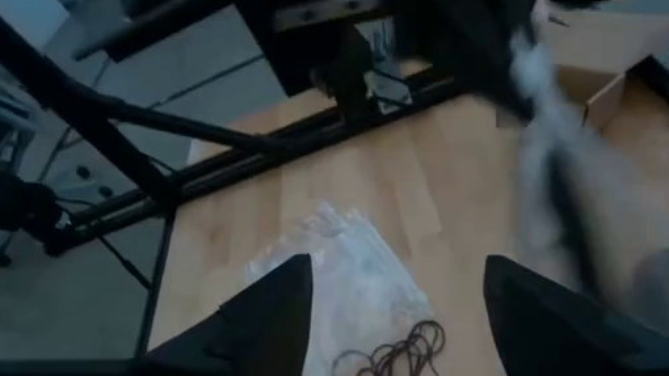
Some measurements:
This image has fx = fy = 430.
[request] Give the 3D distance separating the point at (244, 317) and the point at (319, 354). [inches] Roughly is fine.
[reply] About 17 in apart.
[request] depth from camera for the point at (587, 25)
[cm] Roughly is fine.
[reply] 57 cm from the camera.
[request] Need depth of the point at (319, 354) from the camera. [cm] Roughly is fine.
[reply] I'd say 46 cm.
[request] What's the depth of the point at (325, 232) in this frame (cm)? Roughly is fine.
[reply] Approximately 57 cm.
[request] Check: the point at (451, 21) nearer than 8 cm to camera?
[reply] No.
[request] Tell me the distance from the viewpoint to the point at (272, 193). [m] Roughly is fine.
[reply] About 0.67 m.
